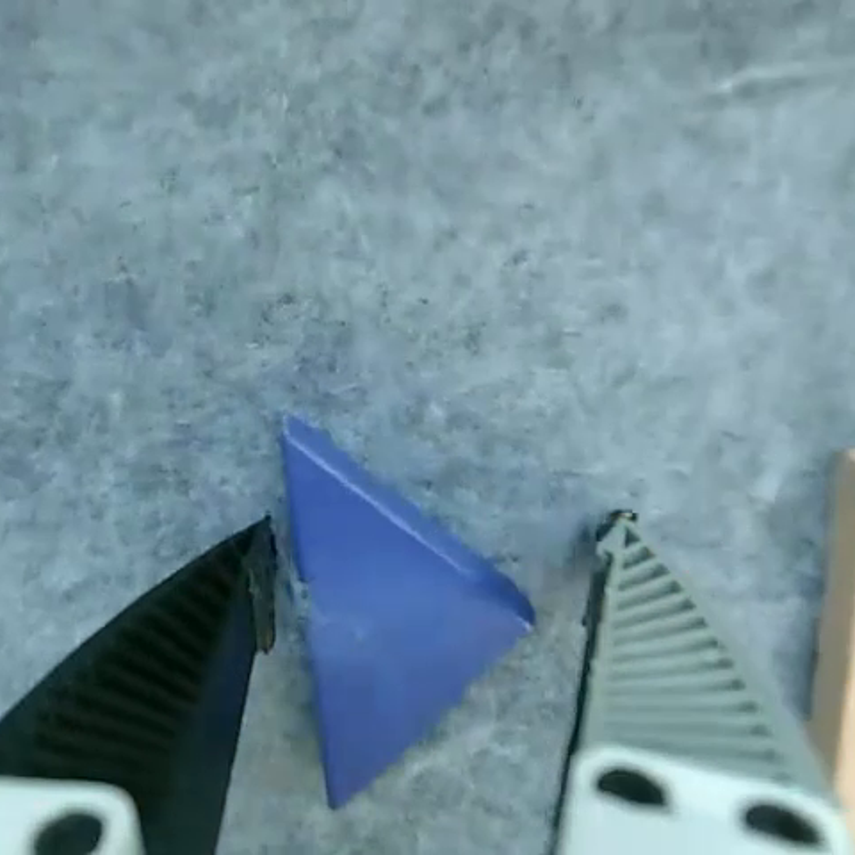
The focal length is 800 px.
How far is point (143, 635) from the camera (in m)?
0.099
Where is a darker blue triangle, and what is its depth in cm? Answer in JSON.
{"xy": [412, 613], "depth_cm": 11.7}
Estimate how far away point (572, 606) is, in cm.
12.5
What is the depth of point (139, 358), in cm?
11.4
